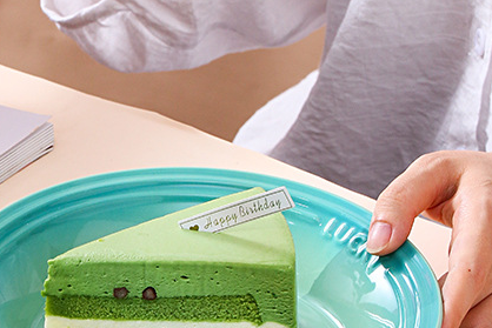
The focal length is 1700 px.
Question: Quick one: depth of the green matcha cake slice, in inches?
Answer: 29.4 in

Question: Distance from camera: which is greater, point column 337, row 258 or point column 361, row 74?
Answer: Point column 361, row 74

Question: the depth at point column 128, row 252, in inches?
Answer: 29.2 in

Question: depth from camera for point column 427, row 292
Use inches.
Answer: 28.7 in

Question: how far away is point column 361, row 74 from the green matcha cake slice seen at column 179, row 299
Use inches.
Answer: 14.2 in

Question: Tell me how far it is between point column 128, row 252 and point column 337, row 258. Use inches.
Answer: 4.0 in

